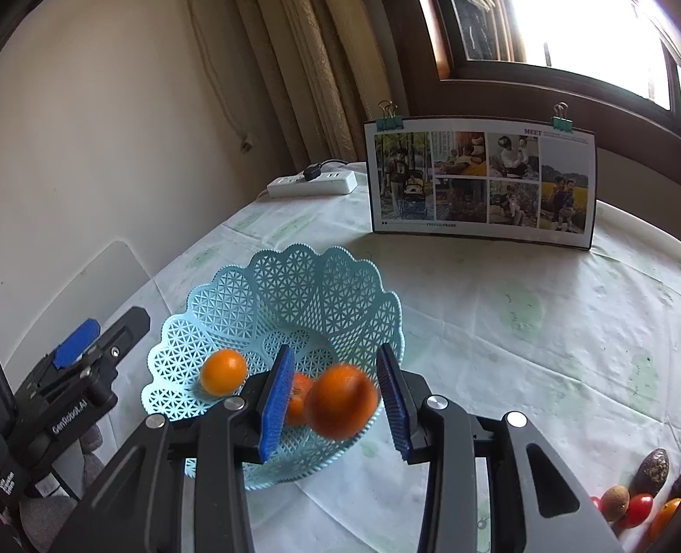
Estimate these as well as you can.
Question: Is it more than 17 cm from the camera to the light blue lattice basket at column 232, row 300?
Answer: Yes.

Question: Given pixel column 362, row 463 and the blurred orange at column 342, row 402, return the one farther from the camera.
Answer: pixel column 362, row 463

Question: Give the depth of pixel column 418, row 429 relative to the camera. Measure in centimeters. Leave out the unit.
Answer: 6.7

Question: Estimate the distance from the camera to the power strip at column 313, row 183. Measure in centimeters. Leave out the unit.
Answer: 47.7

Question: What is the Euclidean distance between the blurred orange at column 342, row 402 and the light blue lattice basket at column 232, row 300 in centimeters? Leave out the unit.
Answer: 19.6

Question: What depth would a depth sensor at the camera report for the clipped photo board at column 479, row 181 in centimeters? Leave out the unit.
Answer: 26.5

Question: Kindly provide the distance between the power strip at column 313, row 183 and the clipped photo board at column 479, row 181. Measure in centimeters. Leave out the unit.
Answer: 30.2

Question: Which of pixel column 203, row 70 or pixel column 356, row 488 is the shorter distance from the camera?
Answer: pixel column 356, row 488

